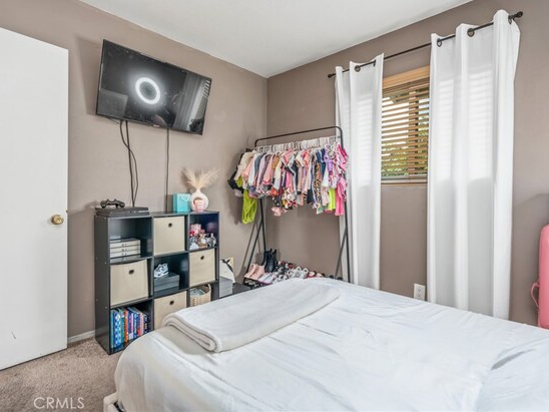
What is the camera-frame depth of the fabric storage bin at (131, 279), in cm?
208.2
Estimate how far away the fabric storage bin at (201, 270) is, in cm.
255.9
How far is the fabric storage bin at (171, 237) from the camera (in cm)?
233.1
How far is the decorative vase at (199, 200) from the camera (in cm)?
263.3
